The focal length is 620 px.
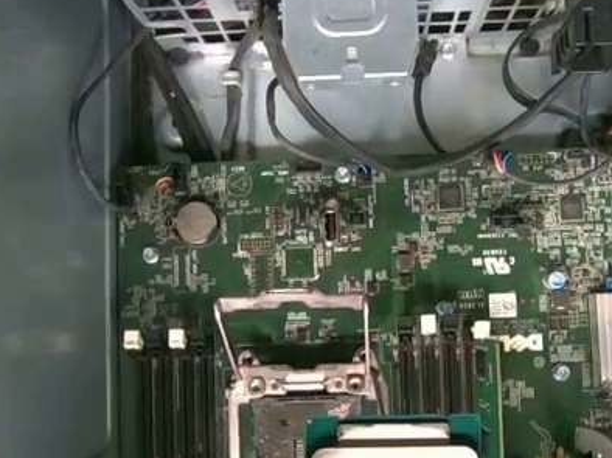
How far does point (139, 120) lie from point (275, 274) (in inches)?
4.33

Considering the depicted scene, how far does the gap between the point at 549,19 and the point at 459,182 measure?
0.088m

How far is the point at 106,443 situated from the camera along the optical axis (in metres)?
0.289

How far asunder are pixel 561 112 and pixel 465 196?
0.060 meters

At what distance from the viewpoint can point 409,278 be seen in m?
0.292

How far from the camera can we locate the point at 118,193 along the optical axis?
30.6cm

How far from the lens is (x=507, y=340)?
284 millimetres

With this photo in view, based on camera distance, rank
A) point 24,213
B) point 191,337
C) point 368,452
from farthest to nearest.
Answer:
point 191,337 > point 24,213 > point 368,452

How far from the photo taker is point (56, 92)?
264 millimetres

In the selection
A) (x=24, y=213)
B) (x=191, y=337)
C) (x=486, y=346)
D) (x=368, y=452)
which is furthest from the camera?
(x=191, y=337)

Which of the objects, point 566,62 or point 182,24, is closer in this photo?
point 566,62

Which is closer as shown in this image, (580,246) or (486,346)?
(486,346)

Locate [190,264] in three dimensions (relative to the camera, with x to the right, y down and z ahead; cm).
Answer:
(-5.5, 1.8, 30.4)

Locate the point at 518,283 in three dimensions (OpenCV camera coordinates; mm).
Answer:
(101, 26, 287)

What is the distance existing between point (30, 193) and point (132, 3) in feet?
0.324

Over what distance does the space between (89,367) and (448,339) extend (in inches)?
6.36

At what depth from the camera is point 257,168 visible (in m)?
0.307

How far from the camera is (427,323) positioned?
271mm

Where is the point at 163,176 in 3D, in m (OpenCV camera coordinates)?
(-0.064, -0.024, 0.289)

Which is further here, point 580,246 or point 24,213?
point 580,246

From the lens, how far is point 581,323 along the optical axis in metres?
0.281

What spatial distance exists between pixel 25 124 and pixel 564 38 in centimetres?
20.7

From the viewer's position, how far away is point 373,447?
0.152m
